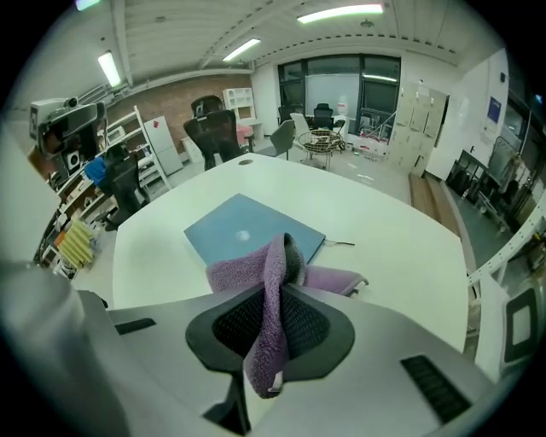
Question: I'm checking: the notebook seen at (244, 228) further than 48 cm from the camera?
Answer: No

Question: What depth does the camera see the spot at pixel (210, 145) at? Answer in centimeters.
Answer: Looks like 105.2 cm.

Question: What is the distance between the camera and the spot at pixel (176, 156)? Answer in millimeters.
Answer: I'd say 2716 mm.

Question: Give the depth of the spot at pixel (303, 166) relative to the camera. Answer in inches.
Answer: Its depth is about 15.6 in.

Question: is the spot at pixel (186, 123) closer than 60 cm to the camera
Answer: No

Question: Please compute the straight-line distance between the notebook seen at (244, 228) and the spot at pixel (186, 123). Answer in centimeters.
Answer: Looks like 132.1 cm.

